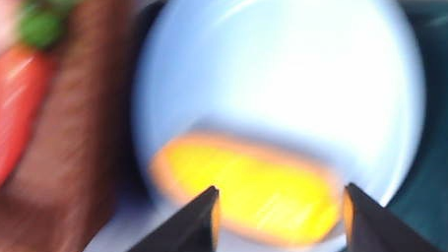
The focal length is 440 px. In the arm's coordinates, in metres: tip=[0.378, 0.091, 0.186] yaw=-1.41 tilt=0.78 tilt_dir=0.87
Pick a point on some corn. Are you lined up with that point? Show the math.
Corn: pixel (254, 197)
Spot straight below the gripper: (425, 191)
Gap right in the picture ≈ -0.083 m
Gap up in the picture ≈ -0.006 m
Picture right, in the arm's axes = (cos(yaw), sin(yaw)) = (cos(-1.41), sin(-1.41)) = (0.160, -0.987)
Picture up, in the arm's axes = (-sin(yaw), cos(yaw)) = (0.987, 0.160)
Move = gap right × picture right + gap up × picture up = -0.083 × (0.160, -0.987) + (-0.006) × (0.987, 0.160) = (-0.019, 0.081) m
Target = tip + move = (0.378, 0.091) + (-0.019, 0.081) = (0.359, 0.172) m
Distance to move = √((-0.019)² + 0.081²) = 0.083 m
Lined up (within 0.02 m)? 0.083 ≥ 0.02, so no
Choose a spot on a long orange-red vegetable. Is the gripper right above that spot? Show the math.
Long orange-red vegetable: pixel (12, 112)
Spot straight below the gripper: (425, 191)
Gap right in the picture ≈ -0.326 m
Gap up in the picture ≈ 0.057 m
Picture right, in the arm's axes = (cos(yaw), sin(yaw)) = (cos(-1.41), sin(-1.41)) = (0.160, -0.987)
Picture up, in the arm's axes = (-sin(yaw), cos(yaw)) = (0.987, 0.160)
Move = gap right × picture right + gap up × picture up = -0.326 × (0.160, -0.987) + 0.057 × (0.987, 0.160) = (0.004, 0.331) m
Target = tip + move = (0.378, 0.091) + (0.004, 0.331) = (0.382, 0.422) m
Distance to move = √(0.004² + 0.331²) = 0.331 m
Lined up (within 0.02 m)? 0.331 ≥ 0.02, so no
